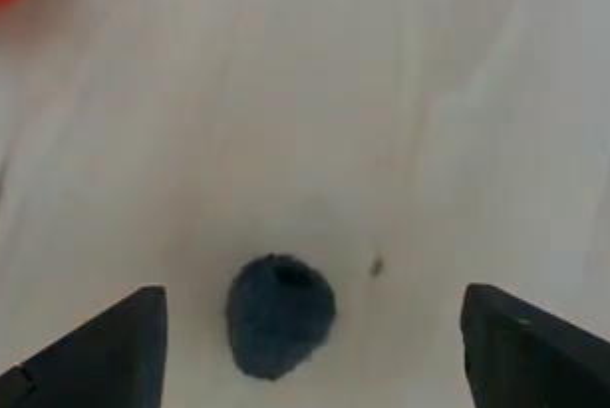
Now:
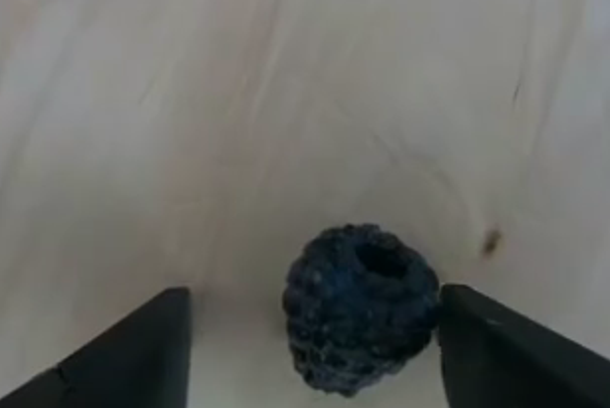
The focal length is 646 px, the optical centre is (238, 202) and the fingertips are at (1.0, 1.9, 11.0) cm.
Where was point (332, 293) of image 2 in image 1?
[255, 300]
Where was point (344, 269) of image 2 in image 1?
[263, 283]
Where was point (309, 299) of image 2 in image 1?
[239, 305]
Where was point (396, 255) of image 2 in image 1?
[305, 275]
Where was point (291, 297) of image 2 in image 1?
[228, 306]
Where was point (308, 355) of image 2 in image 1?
[241, 348]
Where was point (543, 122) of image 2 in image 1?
[407, 178]
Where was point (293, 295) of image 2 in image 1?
[229, 304]
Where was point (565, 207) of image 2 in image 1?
[428, 240]
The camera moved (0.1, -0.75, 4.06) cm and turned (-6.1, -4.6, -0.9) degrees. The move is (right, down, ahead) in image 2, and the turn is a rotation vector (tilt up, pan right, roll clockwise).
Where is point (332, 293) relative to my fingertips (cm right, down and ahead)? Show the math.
Match in image 1: (255, 300)
Lens distortion: small
With the camera's turn undone = (255, 300) rotated by (6.1, 4.6, 0.9) degrees = (306, 231)
Shift in y = 231 - 293 = -62 px
Pixels from centre = 231 - 202 = 29 px
Depth = (focal length · move down - pixels from centre · move ahead) / shift = (646 · (-0.75) - 29 · 4.06) / (-62) = (-484.5 - 117.74) / (-62) = -602.24 / (-62) = 9.7 cm
Right of the camera = (x - centre x) · depth / focal length = (332 - 238) · 9.7 / 646 = 1.4 cm
Down from the camera = (y - centre y) · depth / focal length = (293 - 202) · 9.7 / 646 = 1.4 cm
From the fingertips = (right, down, depth) - fingertips = (1.4, 1.4, 9.7) - (1.0, 1.9, 11.0) = (0.4, -0.5, -1.3) cm
Between the fingers? yes
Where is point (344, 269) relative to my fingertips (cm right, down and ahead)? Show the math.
Match in image 1: (263, 283)
Lens distortion: small
With the camera's turn undone = (263, 283) rotated by (6.1, 4.6, 0.9) degrees = (314, 215)
Shift in y = 215 - 269 = -54 px
Pixels from centre = 215 - 202 = 13 px
Depth = (focal length · move down - pixels from centre · move ahead) / shift = (646 · (-0.75) - 13 · 4.06) / (-54) = (-484.5 - 52.78) / (-54) = -537.28 / (-54) = 9.9 cm
Right of the camera = (x - centre x) · depth / focal length = (344 - 238) · 9.9 / 646 = 1.6 cm
Down from the camera = (y - centre y) · depth / focal length = (269 - 202) · 9.9 / 646 = 1.0 cm
From the fingertips = (right, down, depth) - fingertips = (1.6, 1.0, 9.9) - (1.0, 1.9, 11.0) = (0.6, -0.9, -1.1) cm
Between the fingers? maybe
